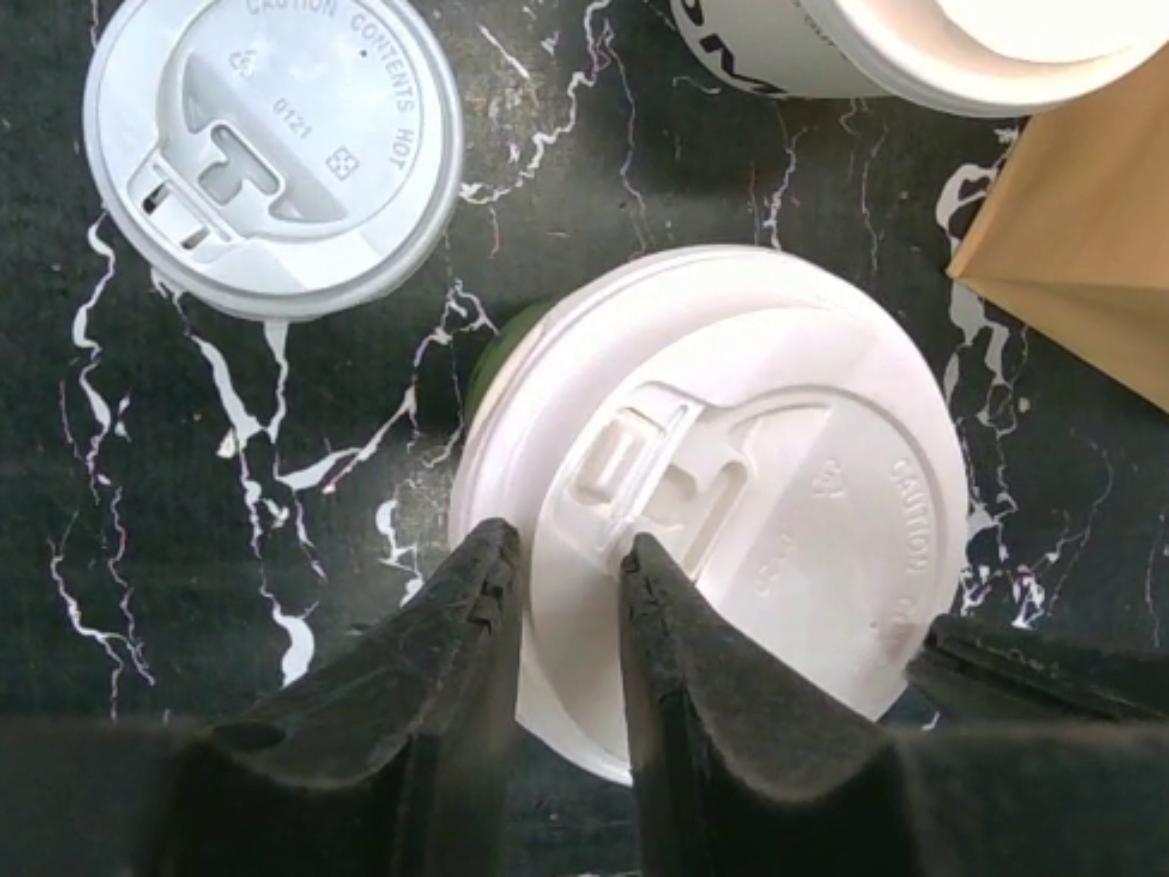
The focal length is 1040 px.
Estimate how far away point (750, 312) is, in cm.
15.2
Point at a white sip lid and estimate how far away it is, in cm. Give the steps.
Location: (274, 94)
Edges: (87, 130), (461, 130)
Span in the image = 461 − 87 = 374 px
Real span ≈ 8.5 cm
Depth = focal length × real span ÷ span in the image = 1040 × 8.5 ÷ 374 = 23.6 cm
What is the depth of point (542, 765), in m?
0.30
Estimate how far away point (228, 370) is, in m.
0.27
